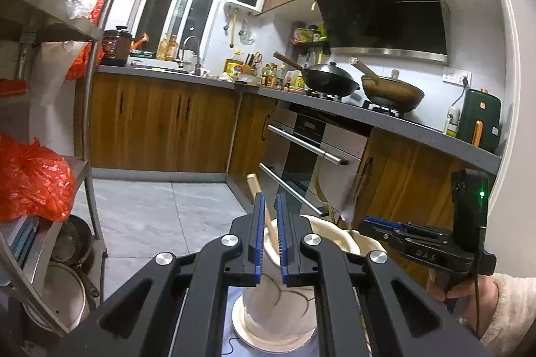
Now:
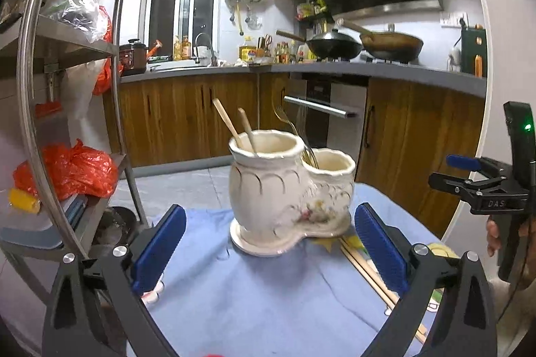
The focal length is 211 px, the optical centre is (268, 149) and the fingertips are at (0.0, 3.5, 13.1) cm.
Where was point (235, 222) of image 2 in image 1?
[238, 309]
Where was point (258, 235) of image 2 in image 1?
[269, 334]
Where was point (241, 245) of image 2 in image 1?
[246, 337]
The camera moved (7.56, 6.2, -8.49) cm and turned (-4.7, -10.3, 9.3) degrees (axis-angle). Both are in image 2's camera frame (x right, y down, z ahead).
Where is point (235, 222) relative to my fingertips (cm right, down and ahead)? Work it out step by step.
Same point in image 1: (238, 309)
Lens distortion: noticeable, but triangulation still works here
Corrected for the turn = (238, 309) rotated by (4.7, 10.3, -9.3) degrees = (300, 283)
Shift in x = 300 - 235 = 65 px
Pixels from centre = 300 - 268 = 32 px
Depth = (focal length * move right - pixels from centre * move ahead) / shift = (211 * 7.56 - 32 * (-8.49)) / 65 = (1595.16 - (-271.68)) / 65 = 1866.84 / 65 = 28.7 cm
Right of the camera: about -4.8 cm
Down from the camera: about 10.6 cm
From the fingertips = (right, down, depth) - fingertips = (-4.8, 10.6, 28.7) - (0.0, 3.5, 13.1) = (-4.8, 7.1, 15.6) cm
Between the fingers? no
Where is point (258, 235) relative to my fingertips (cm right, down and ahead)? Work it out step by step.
Same point in image 1: (269, 334)
Lens distortion: too large to triangulate
Depth by eye: about 23.8 cm
Right of the camera: about -1.2 cm
Down from the camera: about 10.4 cm
From the fingertips = (right, down, depth) - fingertips = (-1.2, 10.4, 23.8) - (0.0, 3.5, 13.1) = (-1.2, 6.9, 10.7) cm
Between the fingers? no
